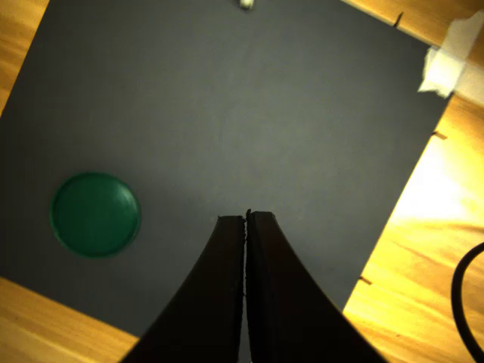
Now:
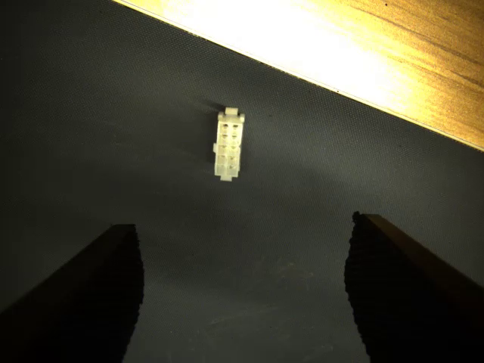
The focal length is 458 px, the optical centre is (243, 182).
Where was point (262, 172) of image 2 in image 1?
out of view
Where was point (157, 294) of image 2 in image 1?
[199, 30]
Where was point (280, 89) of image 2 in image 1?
out of view
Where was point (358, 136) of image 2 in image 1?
out of view
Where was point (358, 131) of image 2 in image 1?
out of view
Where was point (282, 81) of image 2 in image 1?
out of view
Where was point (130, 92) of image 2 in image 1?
out of view
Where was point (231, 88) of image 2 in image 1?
out of view
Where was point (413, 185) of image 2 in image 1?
out of view
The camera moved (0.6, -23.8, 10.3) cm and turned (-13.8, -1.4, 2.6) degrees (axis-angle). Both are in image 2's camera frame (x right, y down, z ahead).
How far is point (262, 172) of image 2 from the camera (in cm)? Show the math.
In image 1: out of view, so can't triangulate
Depth by eye ≈ 18.8 cm
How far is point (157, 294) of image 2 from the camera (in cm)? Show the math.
In image 1: (199, 30)
Lens distortion: small
Without the rotation = (199, 30) rotated by (13.8, 1.4, -2.6) degrees = (195, -103)
Disparity in y = -103 − 294 = -397 px
Pixels from centre = -103 − 182 = -285 px
Depth = (focal length × move down − pixels from centre × move ahead) / disparity = (458 × (-23.8) − (-285) × 10.3) / (-397) = (-10900.4 − (-2935.5)) / (-397) = -7964.9 / (-397) = 20.1 cm
